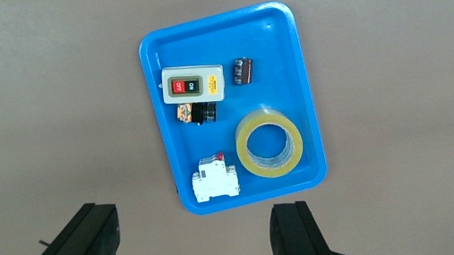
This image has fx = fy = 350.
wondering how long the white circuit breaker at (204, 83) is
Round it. Around 10 centimetres, longest side.
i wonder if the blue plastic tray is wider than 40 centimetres No
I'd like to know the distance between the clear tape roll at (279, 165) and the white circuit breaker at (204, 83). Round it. I'd say 19 centimetres.
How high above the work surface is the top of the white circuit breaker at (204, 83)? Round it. It reaches 6 centimetres.
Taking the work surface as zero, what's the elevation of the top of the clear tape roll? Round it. It reaches 5 centimetres.
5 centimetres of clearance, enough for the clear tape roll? No
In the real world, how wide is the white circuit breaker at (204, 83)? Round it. The white circuit breaker at (204, 83): about 6 centimetres.
